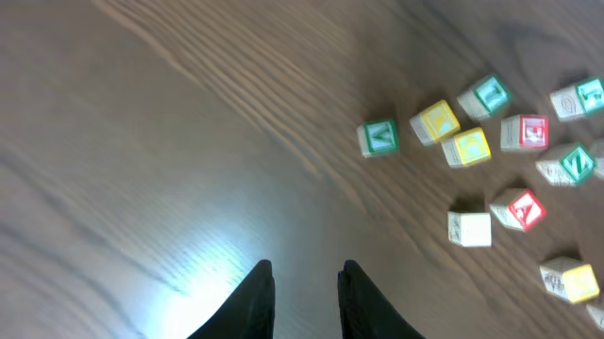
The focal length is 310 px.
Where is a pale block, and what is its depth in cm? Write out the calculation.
Position in the image: (485, 99)
Edges: (474, 84), (495, 113)
Size in the image = √((495 − 474)² + (113 − 84)²) = 36 px
Real size ≈ 3.5 cm
Depth = focal length × real size ÷ size in the image = 310 × 3.5 ÷ 36 = 30.1 cm
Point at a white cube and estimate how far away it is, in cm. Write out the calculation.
Position in the image: (468, 224)
Edges: (469, 213), (469, 246)
Size in the image = 246 − 213 = 33 px
Real size ≈ 3.2 cm
Depth = focal length × real size ÷ size in the image = 310 × 3.2 ÷ 33 = 30.1 cm
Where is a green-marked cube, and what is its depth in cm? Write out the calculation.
Position in the image: (378, 136)
Edges: (375, 122), (381, 154)
Size in the image = √((381 − 375)² + (154 − 122)²) = 33 px
Real size ≈ 3.2 cm
Depth = focal length × real size ÷ size in the image = 310 × 3.2 ÷ 33 = 30.1 cm
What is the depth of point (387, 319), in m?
0.06
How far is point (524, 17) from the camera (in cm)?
33.4
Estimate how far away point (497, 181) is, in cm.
32.7
